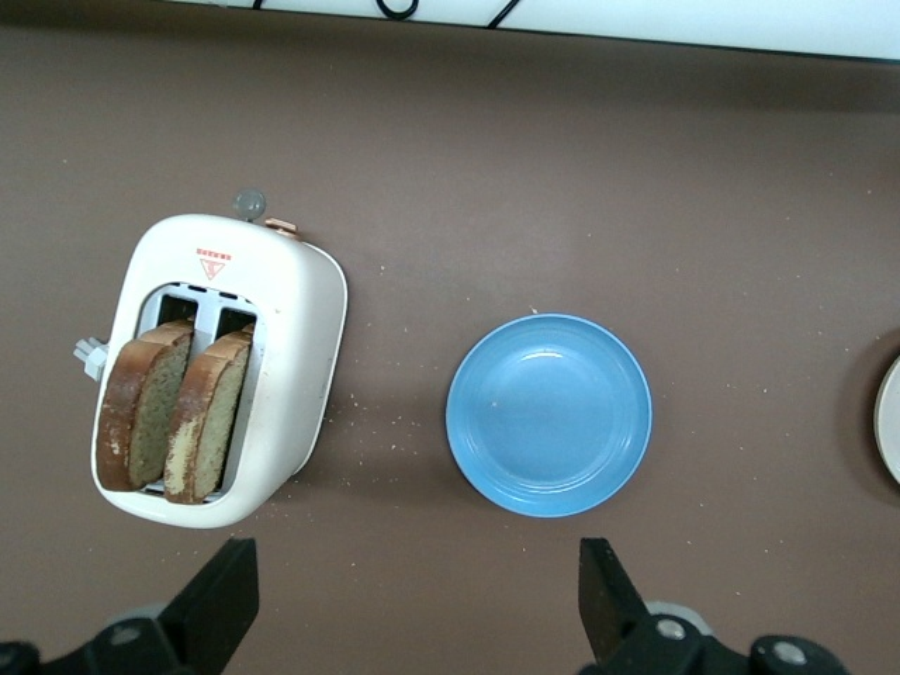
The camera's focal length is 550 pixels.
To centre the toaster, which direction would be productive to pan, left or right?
left
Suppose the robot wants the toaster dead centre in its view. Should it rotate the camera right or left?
left
